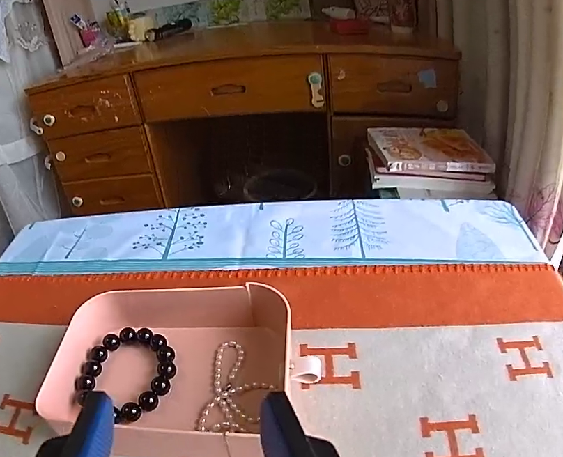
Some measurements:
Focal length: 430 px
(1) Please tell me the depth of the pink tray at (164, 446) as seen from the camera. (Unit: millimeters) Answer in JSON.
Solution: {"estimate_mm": 241}
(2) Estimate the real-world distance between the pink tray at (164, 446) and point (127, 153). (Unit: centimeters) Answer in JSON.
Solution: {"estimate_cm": 105.3}
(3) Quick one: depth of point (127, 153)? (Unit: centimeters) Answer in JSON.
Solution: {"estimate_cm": 116.1}
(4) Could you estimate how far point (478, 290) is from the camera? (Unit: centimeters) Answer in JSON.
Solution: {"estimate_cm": 37.6}
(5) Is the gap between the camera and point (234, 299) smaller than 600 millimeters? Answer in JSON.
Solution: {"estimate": true}
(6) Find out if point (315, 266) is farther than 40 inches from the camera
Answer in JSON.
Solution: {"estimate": false}
